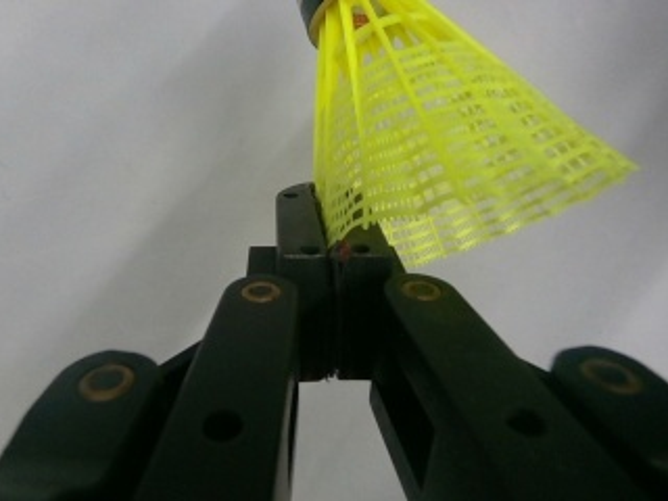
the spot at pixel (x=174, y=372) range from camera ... 69 mm.
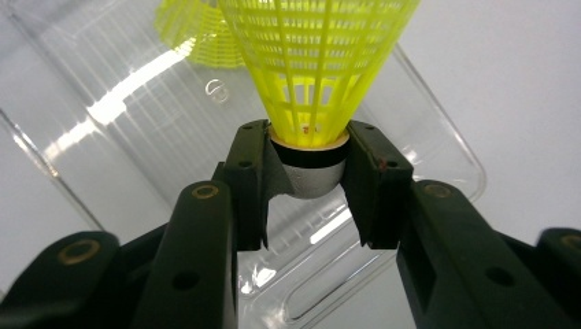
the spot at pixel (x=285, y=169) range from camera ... 101 mm.
